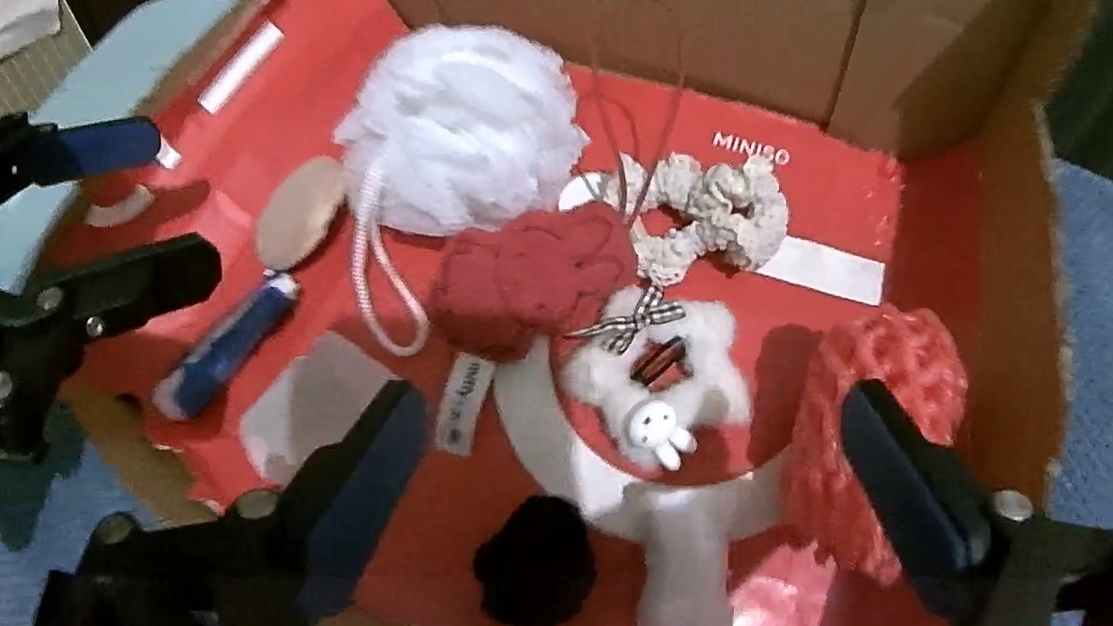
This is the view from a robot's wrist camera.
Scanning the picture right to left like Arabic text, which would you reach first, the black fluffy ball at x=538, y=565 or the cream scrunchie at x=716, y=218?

the cream scrunchie

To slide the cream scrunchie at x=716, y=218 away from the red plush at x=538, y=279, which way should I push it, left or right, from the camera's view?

right

